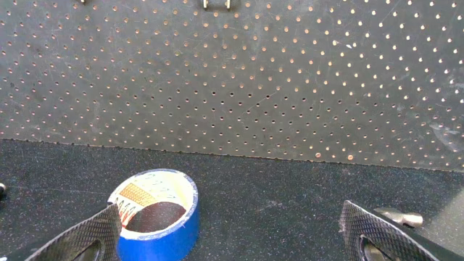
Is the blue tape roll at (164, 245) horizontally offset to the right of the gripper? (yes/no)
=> no
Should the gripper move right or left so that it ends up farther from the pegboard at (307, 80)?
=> left
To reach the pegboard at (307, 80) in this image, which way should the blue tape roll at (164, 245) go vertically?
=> up
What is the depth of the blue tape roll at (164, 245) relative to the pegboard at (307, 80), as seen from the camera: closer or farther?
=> closer
